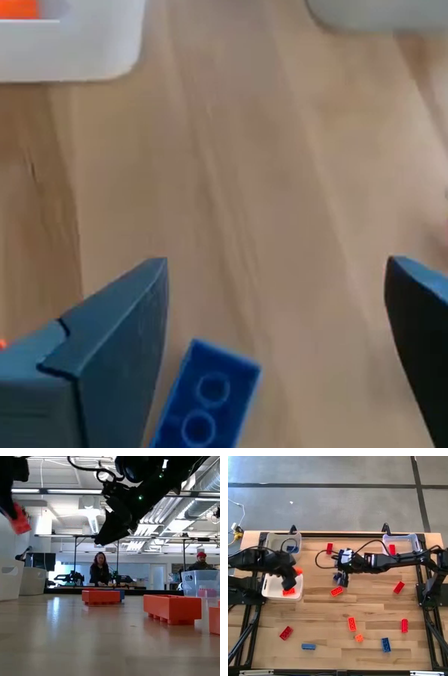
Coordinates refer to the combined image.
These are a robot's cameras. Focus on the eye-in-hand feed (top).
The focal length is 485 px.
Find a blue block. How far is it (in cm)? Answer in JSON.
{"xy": [196, 402], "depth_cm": 19.7}
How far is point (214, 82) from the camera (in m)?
0.303
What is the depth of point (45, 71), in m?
0.271
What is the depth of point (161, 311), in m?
0.096
